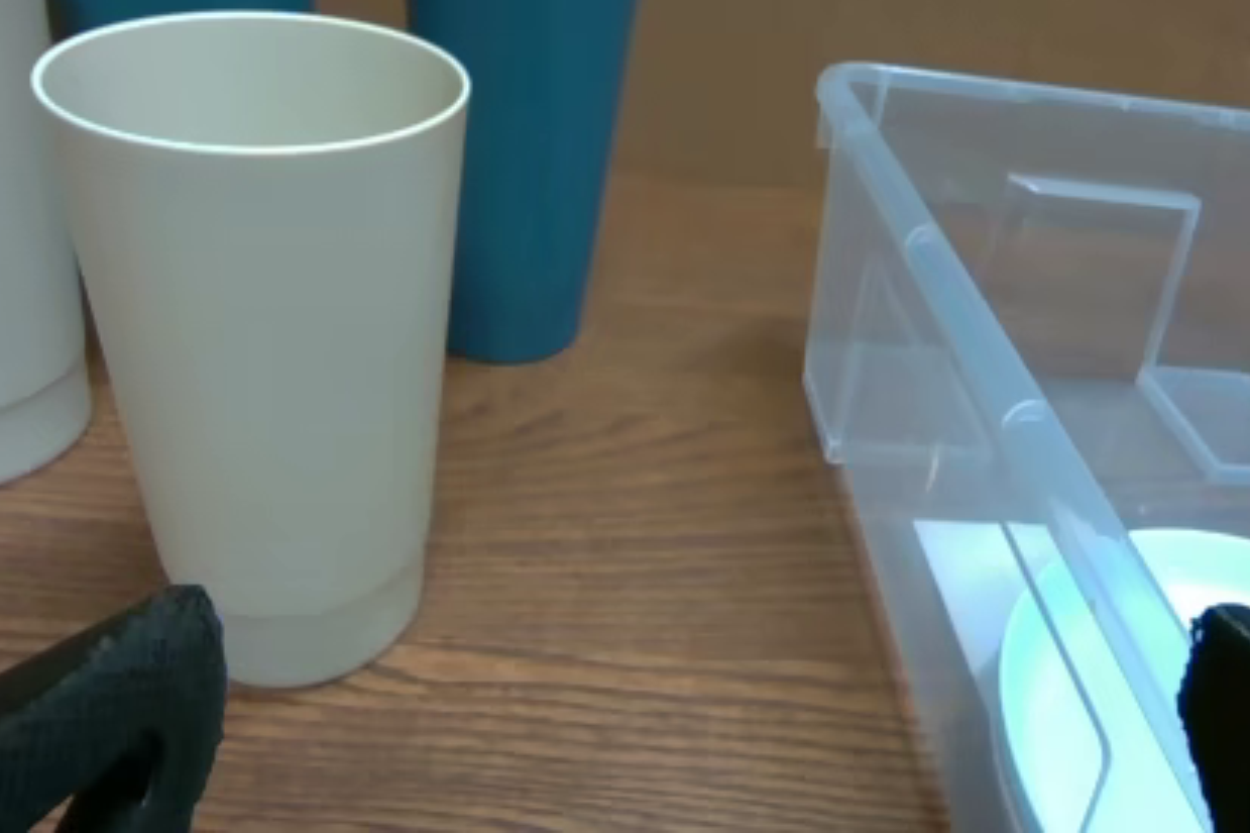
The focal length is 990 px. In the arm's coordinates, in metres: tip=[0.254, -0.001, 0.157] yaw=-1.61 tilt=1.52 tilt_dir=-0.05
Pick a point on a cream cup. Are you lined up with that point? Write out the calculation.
Cream cup: pixel (258, 319)
Where the gripper would land if lowered vertically: below the image
Gap right in the image ≈ -0.089 m
Gap up in the image ≈ 0.111 m
Image right, in the arm's axes = (cos(yaw), sin(yaw)) = (cos(-1.61), sin(-1.61)) = (-0.039, -0.999)
Image up, in the arm's axes = (-sin(yaw), cos(yaw)) = (0.999, -0.039)
Move = gap right × image right + gap up × image up = -0.089 × (-0.039, -0.999) + 0.111 × (0.999, -0.039) = (0.114, 0.085) m
Target = tip + move = (0.254, -0.001) + (0.114, 0.085) = (0.368, 0.084) m
Length of the move = √(0.114² + 0.085²) = 0.142 m
Lined up (within 0.02 m)? 0.142 ≥ 0.02, so no
